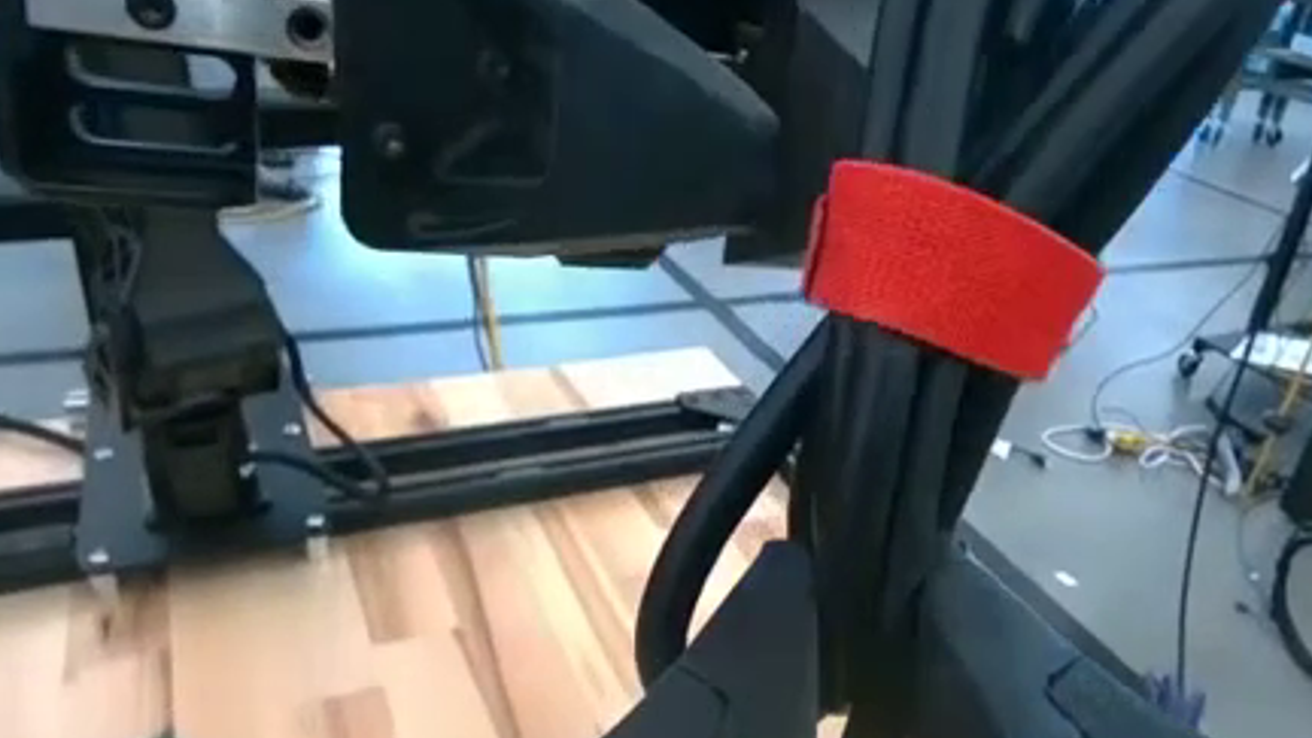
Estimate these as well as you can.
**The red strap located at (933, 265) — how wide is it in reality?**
13 mm.

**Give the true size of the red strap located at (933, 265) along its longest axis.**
26 mm.

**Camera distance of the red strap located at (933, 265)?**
87 mm.

